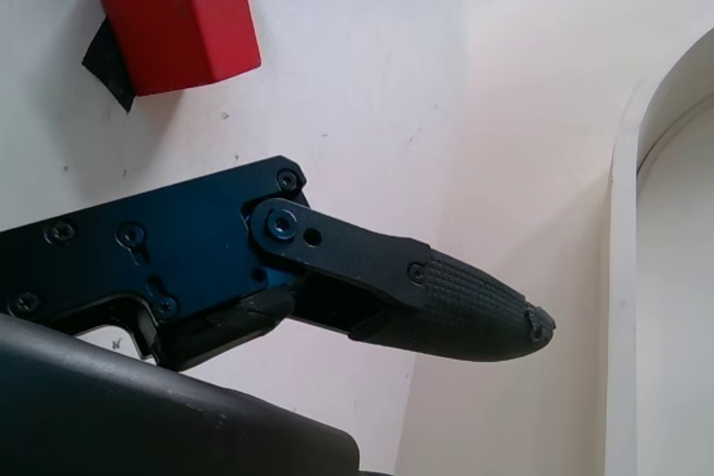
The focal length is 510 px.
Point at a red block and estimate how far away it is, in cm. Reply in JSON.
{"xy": [179, 44], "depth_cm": 21.5}
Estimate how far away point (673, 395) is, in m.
0.734
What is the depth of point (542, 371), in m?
0.719
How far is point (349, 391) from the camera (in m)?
0.498
